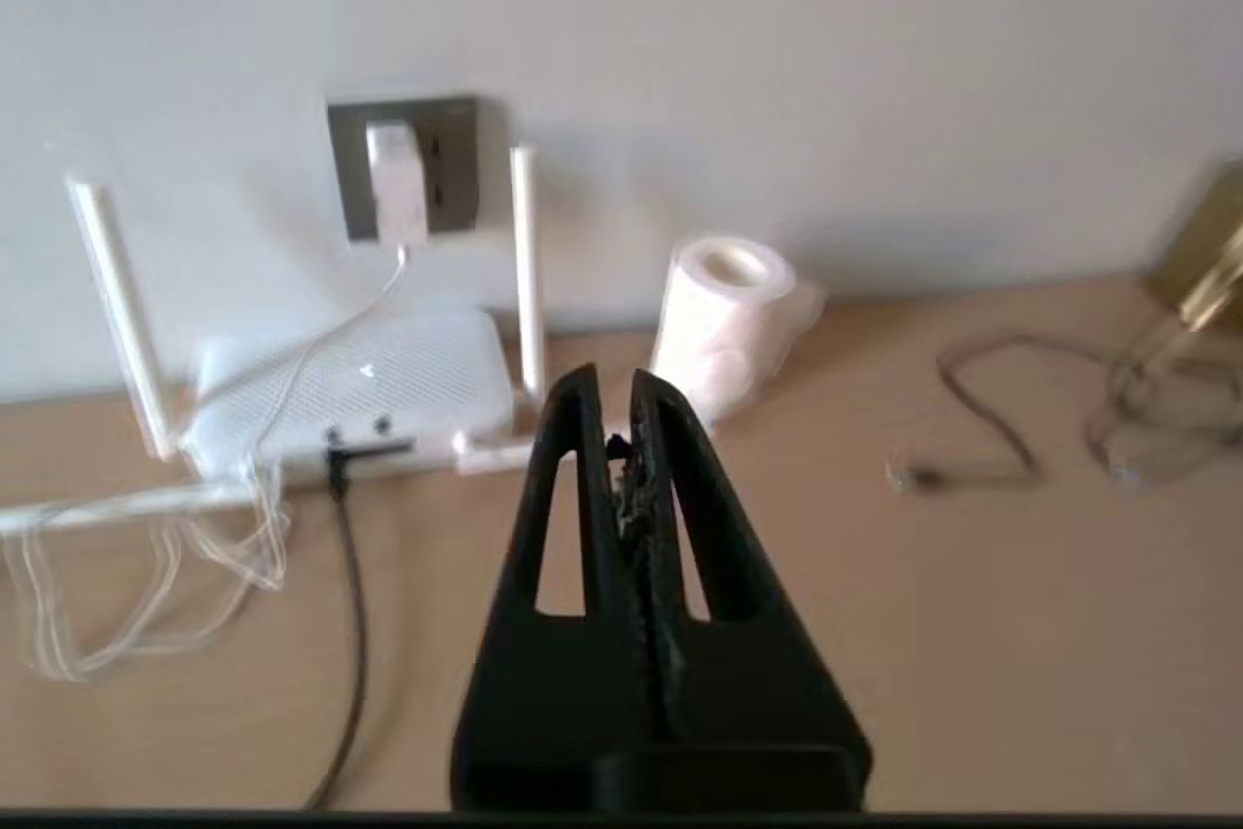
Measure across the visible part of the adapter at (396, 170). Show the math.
Physical size ≈ 7.3 cm
Edge pixels: (391, 121), (406, 247)
Apparent size = √((406 - 391)² + (247 - 121)²) = 127 px
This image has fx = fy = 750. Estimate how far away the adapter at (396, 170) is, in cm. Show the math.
Distance = focal length × physical size / apparent size = 750 × 7.3 / 127 = 43.1 cm
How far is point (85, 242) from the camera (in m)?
0.455
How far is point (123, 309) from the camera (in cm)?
42.7
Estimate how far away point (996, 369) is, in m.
0.579
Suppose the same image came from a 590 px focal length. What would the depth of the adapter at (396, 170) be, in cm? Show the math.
Distance = focal length × physical size / apparent size = 590 × 7.3 / 127 = 33.9 cm
